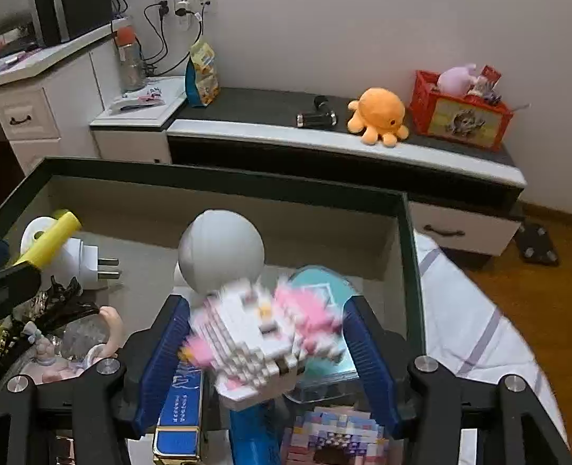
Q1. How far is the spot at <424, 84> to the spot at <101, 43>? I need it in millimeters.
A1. 1093mm

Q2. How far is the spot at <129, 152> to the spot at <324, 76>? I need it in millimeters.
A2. 734mm

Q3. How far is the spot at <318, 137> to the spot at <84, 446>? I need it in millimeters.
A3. 912mm

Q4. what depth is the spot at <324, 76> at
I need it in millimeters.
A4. 1074mm

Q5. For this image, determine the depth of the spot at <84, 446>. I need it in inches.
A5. 1.8in

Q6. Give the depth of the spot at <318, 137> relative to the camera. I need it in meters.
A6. 0.892m

